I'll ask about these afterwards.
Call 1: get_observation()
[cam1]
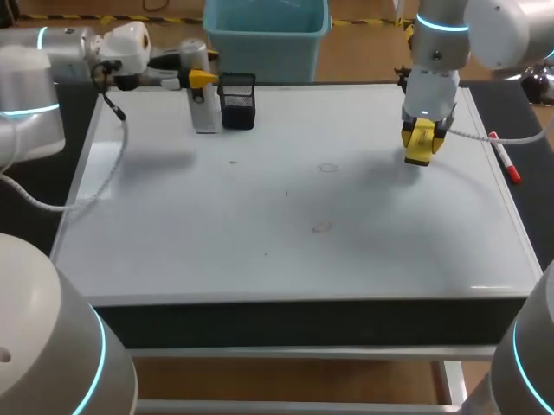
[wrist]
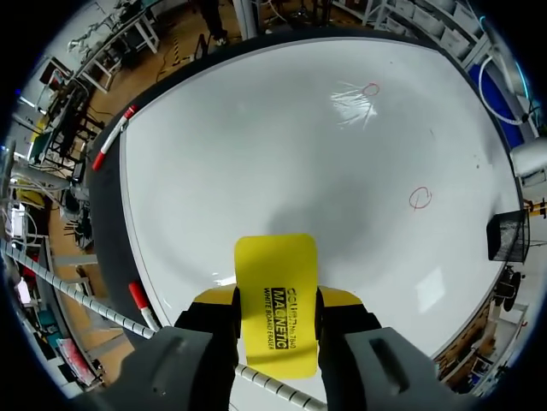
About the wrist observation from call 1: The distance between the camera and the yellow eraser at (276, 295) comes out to 9 centimetres.
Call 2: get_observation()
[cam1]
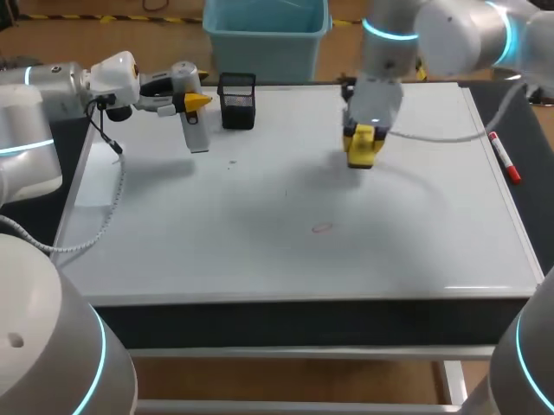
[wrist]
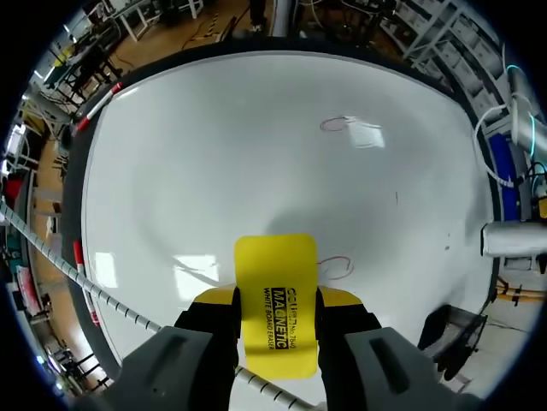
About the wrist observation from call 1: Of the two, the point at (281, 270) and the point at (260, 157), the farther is the point at (260, 157).
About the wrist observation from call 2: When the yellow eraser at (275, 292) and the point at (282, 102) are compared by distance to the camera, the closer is the yellow eraser at (275, 292).
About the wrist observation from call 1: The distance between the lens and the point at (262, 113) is 19 centimetres.
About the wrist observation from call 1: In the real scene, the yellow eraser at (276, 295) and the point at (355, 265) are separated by 11 centimetres, point to point.
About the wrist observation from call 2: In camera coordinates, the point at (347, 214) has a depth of 18 centimetres.
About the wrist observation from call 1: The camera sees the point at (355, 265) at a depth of 16 centimetres.
